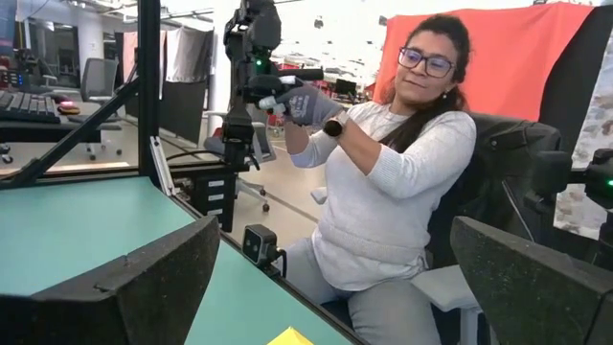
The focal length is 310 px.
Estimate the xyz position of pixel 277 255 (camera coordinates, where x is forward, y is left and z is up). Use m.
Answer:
(0.429, 0.044, -0.110)

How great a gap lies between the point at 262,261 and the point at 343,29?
141.16 inches

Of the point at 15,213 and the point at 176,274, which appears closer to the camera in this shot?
the point at 176,274

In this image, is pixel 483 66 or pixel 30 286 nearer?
pixel 30 286

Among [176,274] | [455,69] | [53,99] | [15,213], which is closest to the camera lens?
[176,274]

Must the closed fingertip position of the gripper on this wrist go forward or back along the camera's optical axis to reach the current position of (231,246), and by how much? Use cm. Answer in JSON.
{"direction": "forward", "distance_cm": 36.6}

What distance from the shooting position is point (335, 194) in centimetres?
72.8

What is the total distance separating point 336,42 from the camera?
3.560m

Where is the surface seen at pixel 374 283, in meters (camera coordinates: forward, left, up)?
(0.676, -0.143, -0.235)

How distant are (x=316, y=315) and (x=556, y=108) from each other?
47.88 inches

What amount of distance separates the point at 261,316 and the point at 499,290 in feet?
1.002

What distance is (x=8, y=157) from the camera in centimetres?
82.4

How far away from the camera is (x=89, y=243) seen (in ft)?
1.429

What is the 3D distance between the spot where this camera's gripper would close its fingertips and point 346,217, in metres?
0.599

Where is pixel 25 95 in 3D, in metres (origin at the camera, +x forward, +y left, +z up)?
(1.123, 1.039, 0.293)

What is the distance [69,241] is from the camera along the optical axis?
1.425ft

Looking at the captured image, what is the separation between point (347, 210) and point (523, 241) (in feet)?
2.039

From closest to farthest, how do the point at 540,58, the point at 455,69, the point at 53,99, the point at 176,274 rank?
the point at 176,274
the point at 455,69
the point at 540,58
the point at 53,99

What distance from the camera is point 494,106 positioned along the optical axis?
117.5 cm

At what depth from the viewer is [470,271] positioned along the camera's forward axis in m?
0.096

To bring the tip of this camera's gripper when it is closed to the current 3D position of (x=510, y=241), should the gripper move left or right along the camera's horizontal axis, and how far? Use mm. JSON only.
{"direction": "right", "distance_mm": 44}

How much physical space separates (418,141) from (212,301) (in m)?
0.492

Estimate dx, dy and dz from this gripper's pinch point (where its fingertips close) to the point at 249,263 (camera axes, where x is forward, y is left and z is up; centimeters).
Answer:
(32.7, 9.4, -10.4)

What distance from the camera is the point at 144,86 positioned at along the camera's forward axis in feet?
2.247

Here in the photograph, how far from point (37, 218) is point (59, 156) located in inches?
6.82

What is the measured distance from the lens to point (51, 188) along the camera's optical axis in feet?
1.964

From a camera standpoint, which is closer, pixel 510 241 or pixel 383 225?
pixel 510 241
